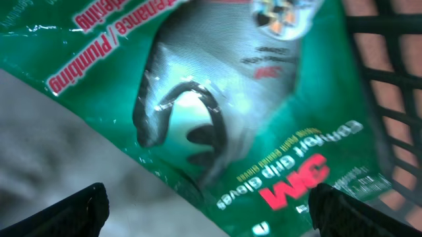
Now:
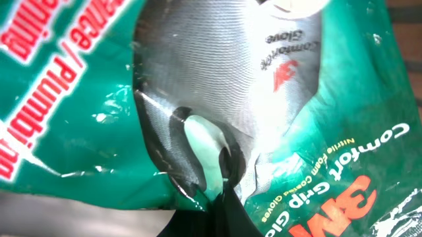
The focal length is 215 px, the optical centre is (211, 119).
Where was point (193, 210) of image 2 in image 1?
on the gripper
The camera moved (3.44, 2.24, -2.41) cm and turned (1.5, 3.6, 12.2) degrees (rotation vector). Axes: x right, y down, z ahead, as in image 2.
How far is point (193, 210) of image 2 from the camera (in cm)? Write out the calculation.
Same point in image 1: it moves with the camera, so can't triangulate
Estimated depth ~ 7.0 cm
